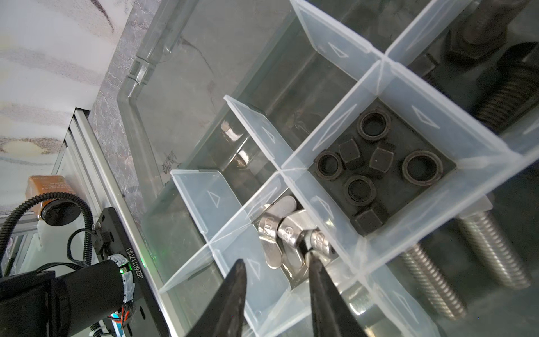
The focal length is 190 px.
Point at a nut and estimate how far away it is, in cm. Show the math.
Location: (349, 150)
Edges: (344, 141), (356, 168)
Apparent span = sqrt((356 - 344)**2 + (168 - 141)**2) = 30 px
Physical span ~ 1.9 cm
Distance from the camera = focal length * physical span / apparent span = 190 * 1.9 / 30 = 12.0 cm
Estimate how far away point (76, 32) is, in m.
0.307
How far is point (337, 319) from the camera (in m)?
0.060
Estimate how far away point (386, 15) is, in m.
0.137
